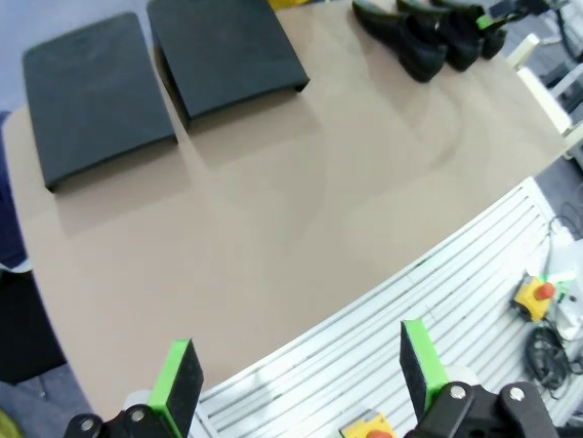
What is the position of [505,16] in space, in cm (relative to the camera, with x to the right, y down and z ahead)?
(44.1, -42.5, 60.3)

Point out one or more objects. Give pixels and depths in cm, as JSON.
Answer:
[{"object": "stand", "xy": [225, 47], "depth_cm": 57.0}]

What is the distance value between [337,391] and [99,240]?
48.1 centimetres

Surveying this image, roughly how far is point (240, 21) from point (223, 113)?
169mm

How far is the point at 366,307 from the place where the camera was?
69.2cm

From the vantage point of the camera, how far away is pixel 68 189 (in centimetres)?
52.3

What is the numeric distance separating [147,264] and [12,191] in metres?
0.28

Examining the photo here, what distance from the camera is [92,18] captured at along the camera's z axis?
172.4 cm

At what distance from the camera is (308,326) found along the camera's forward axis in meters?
0.52

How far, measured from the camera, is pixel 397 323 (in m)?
0.69

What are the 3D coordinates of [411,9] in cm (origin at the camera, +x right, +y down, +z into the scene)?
(29.3, -52.1, 79.0)

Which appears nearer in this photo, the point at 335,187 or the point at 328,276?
the point at 328,276

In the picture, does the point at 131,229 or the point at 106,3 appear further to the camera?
the point at 106,3

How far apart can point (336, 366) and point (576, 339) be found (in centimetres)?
66.7

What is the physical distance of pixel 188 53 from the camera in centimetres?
54.9

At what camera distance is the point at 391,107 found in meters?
0.70

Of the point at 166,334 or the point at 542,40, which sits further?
the point at 542,40

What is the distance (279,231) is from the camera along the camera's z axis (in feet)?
1.85
